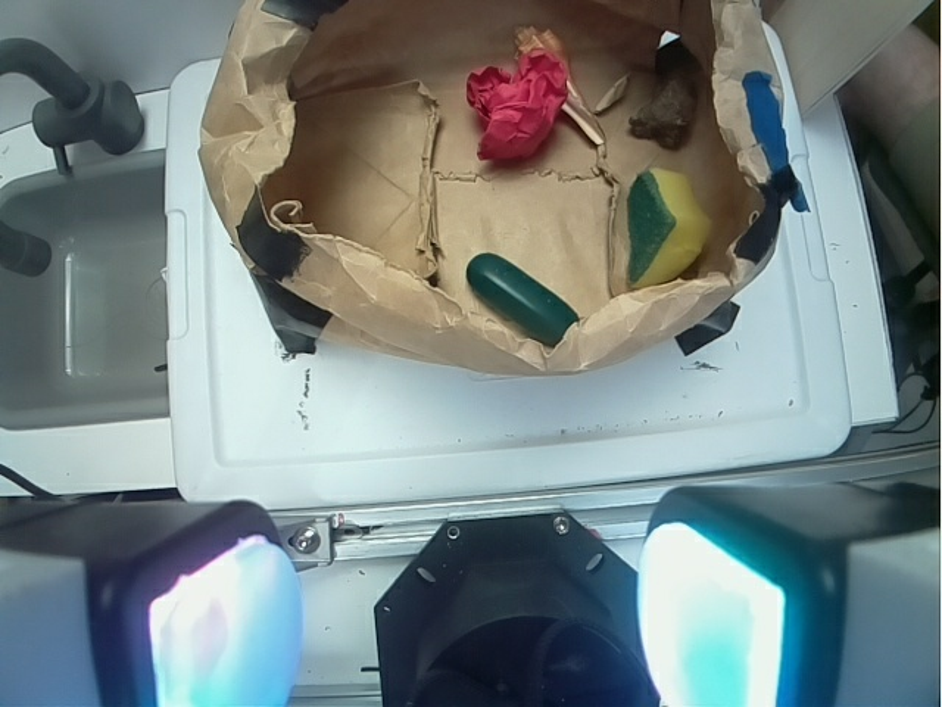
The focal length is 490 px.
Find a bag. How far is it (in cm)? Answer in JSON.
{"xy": [355, 195], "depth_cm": 30.3}
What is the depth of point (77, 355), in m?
0.397
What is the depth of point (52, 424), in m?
0.326
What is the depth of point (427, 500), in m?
0.292
